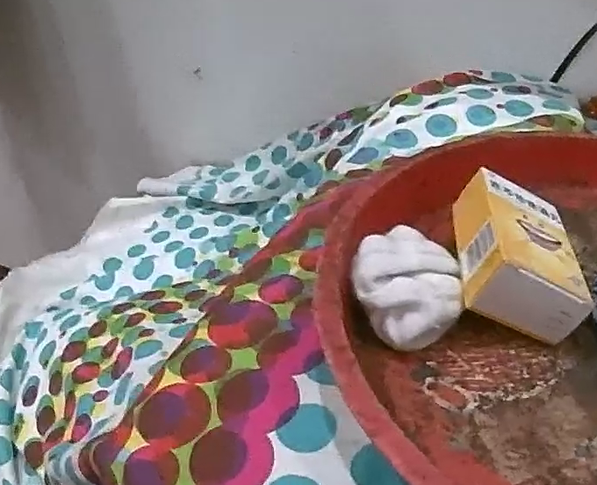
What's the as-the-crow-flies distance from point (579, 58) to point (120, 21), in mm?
~602 millimetres

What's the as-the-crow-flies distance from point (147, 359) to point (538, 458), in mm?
~256 millimetres

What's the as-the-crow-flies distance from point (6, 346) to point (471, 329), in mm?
~447 millimetres

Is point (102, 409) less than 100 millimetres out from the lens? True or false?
False

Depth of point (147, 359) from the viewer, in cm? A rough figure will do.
~35 centimetres

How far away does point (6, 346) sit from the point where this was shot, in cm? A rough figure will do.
~47 centimetres

